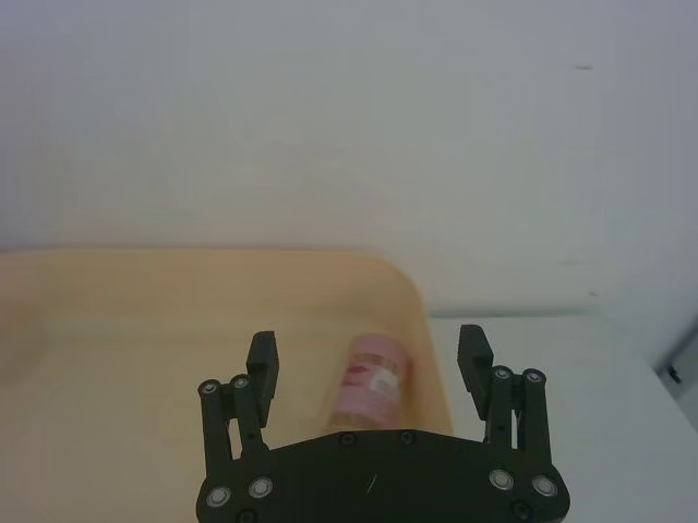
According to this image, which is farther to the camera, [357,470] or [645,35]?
[645,35]

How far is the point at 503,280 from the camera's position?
0.402 meters

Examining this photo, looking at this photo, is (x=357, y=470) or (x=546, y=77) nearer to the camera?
(x=357, y=470)

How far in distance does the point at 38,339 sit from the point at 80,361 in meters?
0.046

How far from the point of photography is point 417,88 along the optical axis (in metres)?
0.269

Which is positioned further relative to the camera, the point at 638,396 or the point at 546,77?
the point at 638,396

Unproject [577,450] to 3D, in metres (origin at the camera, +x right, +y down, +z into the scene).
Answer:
(0.171, 0.143, 0.321)

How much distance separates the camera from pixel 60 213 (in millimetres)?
335

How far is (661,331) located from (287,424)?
414mm

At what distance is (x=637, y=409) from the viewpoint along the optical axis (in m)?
0.352

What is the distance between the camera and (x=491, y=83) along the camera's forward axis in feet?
0.878

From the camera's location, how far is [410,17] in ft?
0.789

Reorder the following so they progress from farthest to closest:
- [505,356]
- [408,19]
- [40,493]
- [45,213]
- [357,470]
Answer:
[505,356]
[45,213]
[40,493]
[408,19]
[357,470]

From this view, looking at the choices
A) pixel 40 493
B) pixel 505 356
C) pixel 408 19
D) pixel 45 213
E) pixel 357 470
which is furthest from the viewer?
pixel 505 356

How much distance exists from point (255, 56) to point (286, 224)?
13.2cm

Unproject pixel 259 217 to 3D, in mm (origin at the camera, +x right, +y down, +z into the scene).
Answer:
(-73, -35, 341)

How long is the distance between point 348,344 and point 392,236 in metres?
0.099

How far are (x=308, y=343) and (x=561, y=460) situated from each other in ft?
0.701

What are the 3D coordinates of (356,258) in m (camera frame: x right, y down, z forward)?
(0.004, -0.002, 0.345)

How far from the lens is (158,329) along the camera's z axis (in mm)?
375

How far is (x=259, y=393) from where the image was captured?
0.492ft

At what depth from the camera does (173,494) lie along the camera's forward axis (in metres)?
0.279

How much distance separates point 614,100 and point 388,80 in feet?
0.497
